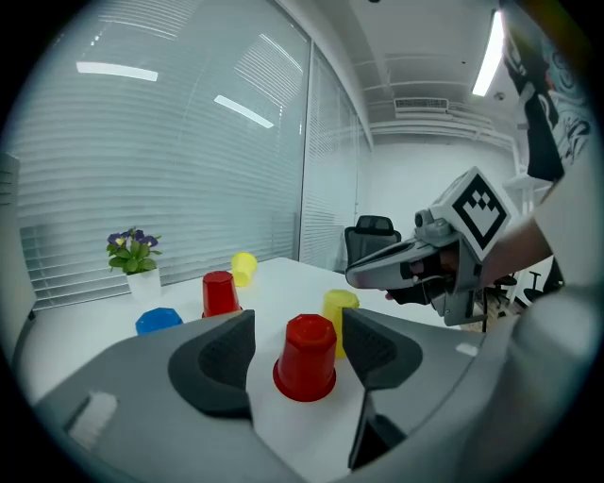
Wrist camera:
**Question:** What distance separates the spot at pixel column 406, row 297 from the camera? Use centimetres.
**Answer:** It's about 17 centimetres away.

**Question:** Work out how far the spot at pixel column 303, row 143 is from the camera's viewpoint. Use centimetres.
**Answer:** 63 centimetres, roughly.

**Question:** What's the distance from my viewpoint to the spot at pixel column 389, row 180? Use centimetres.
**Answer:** Looks like 223 centimetres.

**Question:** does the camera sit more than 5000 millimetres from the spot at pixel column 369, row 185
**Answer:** No.

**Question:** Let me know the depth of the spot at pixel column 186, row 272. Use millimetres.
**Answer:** Depth: 324 millimetres.

